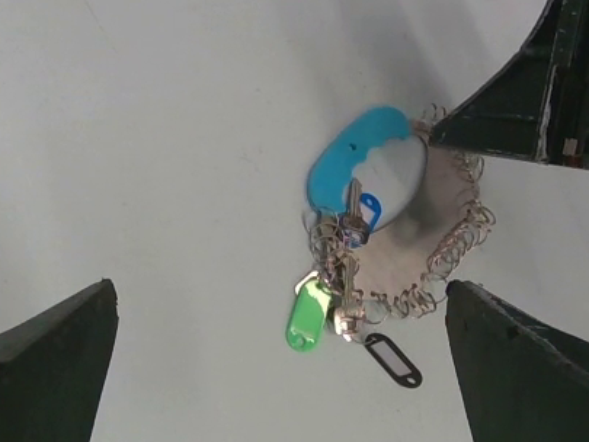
Measured from the camera, pixel 35,386 is 101 mm away.
The actual distance between pixel 53,371 and pixel 559,195 is close to 484 mm.
Pixel 266,48 is at a depth of 415 mm.
Pixel 266,48 lies at a distance from pixel 425,213 of about 170 mm.
The distance separating pixel 479,0 and pixel 35,386 is roughly 532 mm.
Of pixel 425,213 and pixel 559,195, nearest the camera position is pixel 425,213.
